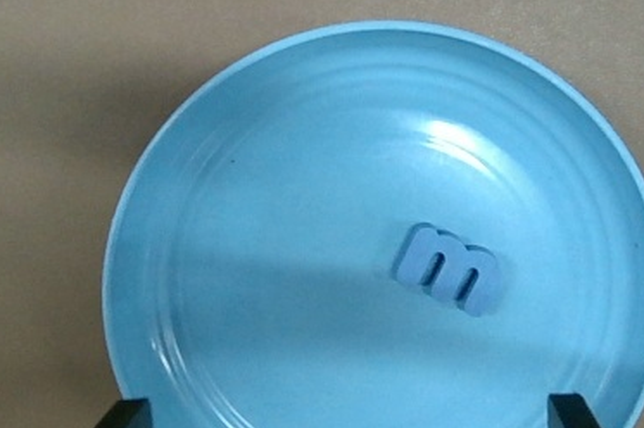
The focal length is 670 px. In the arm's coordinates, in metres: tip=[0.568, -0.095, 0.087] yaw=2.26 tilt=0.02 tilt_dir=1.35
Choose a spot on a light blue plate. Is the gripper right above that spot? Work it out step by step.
Light blue plate: pixel (385, 237)
Spot straight below the gripper: (361, 291)
Offset right in the picture ~ 0.009 m
Offset up in the picture ~ 0.021 m
Picture right, in the arm's axes = (cos(yaw), sin(yaw)) = (cos(2.26), sin(2.26)) = (-0.636, 0.772)
Picture up, in the arm's axes = (-sin(yaw), cos(yaw)) = (-0.772, -0.636)
Move = offset right * picture right + offset up * picture up = 0.009 * (-0.636, 0.772) + 0.021 * (-0.772, -0.636) = (-0.022, -0.006) m
Goal = tip + move = (0.568, -0.095) + (-0.022, -0.006) = (0.546, -0.101) m
Length of the move = sqrt((-0.022)**2 + (-0.006)**2) = 0.023 m
Lined up (within 0.02 m)? 0.023 >= 0.02, so no
